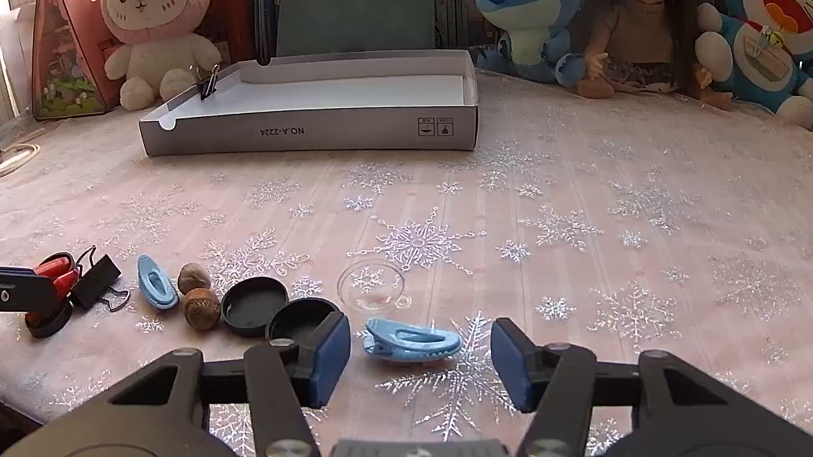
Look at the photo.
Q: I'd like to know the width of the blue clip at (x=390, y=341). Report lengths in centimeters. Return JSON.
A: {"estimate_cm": 1.5}
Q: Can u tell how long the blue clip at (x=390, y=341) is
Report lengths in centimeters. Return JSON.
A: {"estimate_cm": 3.6}
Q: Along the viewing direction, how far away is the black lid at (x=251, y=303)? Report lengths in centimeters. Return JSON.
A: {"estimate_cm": 19.9}
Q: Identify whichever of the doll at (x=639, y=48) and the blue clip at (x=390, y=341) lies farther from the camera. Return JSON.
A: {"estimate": "doll"}
